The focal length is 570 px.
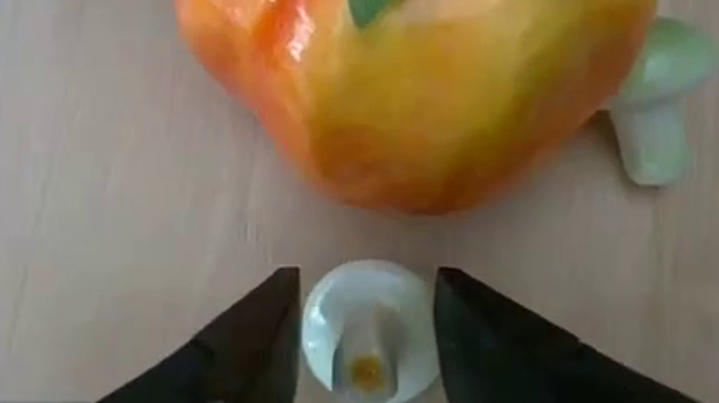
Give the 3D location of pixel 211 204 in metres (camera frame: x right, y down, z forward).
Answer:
(-0.034, 0.001, 0.129)

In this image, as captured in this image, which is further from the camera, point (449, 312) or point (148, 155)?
point (148, 155)

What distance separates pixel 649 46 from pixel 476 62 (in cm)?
5.9

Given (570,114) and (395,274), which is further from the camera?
(395,274)

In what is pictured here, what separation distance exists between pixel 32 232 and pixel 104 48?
4.6 cm

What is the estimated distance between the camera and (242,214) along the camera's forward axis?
0.423 feet

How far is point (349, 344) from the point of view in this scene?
107 millimetres

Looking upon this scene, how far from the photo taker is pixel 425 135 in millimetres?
79

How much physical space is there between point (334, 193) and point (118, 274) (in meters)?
0.062

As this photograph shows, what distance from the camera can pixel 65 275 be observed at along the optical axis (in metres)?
0.124

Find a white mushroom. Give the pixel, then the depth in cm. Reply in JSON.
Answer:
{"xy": [365, 332], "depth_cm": 10.8}

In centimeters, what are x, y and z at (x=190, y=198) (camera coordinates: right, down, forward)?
(-3.9, -0.1, 12.8)

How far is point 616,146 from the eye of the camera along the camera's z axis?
0.453 ft

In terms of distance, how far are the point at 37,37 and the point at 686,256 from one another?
0.528ft

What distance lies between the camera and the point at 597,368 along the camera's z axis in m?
0.070

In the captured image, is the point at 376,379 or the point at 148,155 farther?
the point at 148,155

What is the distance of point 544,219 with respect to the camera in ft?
0.442

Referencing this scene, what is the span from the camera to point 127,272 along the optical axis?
125 millimetres
